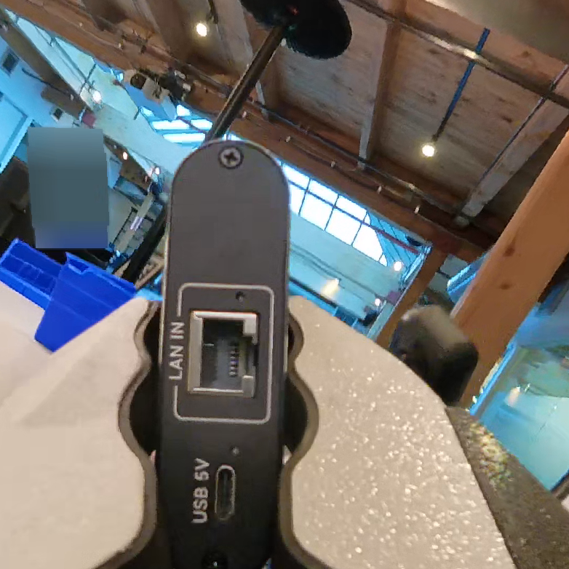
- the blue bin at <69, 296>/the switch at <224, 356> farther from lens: The blue bin
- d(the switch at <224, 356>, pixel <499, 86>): 194.8 in
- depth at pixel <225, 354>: 3.9 in
